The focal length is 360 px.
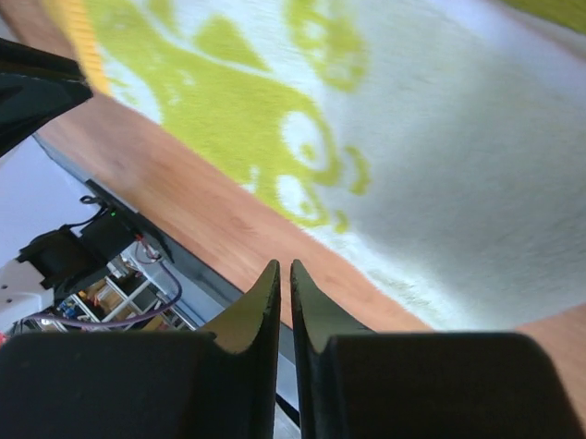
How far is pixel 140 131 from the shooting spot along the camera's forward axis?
0.888 ft

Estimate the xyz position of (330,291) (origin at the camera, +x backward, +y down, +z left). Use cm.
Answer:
(-23.9, 4.8, -2.5)

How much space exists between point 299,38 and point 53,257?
496 mm

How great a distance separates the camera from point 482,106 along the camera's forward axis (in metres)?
0.079

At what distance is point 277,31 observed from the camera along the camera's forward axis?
98 mm

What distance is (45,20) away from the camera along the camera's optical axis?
0.800 ft

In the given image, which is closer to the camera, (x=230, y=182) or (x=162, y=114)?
(x=162, y=114)

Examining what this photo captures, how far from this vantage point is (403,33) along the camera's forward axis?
78 millimetres

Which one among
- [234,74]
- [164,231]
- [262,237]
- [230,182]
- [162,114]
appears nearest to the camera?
[234,74]

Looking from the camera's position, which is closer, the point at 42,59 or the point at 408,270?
the point at 408,270

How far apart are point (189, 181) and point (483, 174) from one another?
0.223 meters

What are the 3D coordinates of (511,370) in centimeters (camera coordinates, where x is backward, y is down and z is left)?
(-3.1, 1.3, -1.9)

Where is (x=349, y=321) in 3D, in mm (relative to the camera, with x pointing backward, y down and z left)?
(-84, 24, -13)

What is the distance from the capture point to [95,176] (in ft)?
1.741

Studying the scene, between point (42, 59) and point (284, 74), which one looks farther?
point (42, 59)

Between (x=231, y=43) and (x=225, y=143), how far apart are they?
0.056 metres

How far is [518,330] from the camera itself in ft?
0.455

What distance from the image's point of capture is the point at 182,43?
0.426 ft

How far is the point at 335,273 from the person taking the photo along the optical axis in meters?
0.215

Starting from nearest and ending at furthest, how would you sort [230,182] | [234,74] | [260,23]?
1. [260,23]
2. [234,74]
3. [230,182]

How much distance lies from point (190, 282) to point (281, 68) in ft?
1.665

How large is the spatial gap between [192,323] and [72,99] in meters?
0.716

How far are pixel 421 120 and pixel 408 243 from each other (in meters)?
0.051
